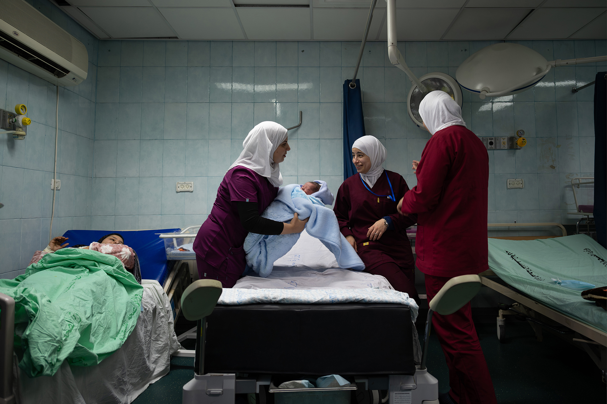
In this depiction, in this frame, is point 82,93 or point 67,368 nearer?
point 67,368

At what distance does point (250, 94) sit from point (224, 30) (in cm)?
68

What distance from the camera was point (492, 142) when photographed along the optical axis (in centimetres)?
358

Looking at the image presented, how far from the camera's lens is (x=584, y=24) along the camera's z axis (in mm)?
3369

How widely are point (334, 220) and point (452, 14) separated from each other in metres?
2.60

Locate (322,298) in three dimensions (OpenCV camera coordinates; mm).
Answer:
(70, 348, 1175)

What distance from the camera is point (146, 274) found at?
9.10 ft

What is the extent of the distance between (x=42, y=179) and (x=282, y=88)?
8.06 ft

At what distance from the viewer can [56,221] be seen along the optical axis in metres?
3.09

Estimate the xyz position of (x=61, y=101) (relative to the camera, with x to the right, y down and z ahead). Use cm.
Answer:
(-233, -97, 313)

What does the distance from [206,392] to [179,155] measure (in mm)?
2922

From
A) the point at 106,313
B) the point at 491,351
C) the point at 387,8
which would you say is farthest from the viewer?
the point at 491,351

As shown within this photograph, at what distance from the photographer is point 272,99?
3602 millimetres

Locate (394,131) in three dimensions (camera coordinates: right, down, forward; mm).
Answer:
(1009, -778, 3613)

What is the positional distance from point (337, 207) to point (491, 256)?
1.31 m

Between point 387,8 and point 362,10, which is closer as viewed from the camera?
point 387,8

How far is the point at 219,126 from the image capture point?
3590 mm

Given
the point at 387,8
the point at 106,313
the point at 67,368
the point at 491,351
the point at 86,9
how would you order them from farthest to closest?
the point at 86,9 → the point at 491,351 → the point at 387,8 → the point at 106,313 → the point at 67,368

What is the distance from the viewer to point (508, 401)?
1.86 metres

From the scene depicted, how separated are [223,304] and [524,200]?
3630 mm

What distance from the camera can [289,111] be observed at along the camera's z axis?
360cm

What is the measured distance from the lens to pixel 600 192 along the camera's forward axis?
2908 mm

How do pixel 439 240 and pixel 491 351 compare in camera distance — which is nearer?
pixel 439 240
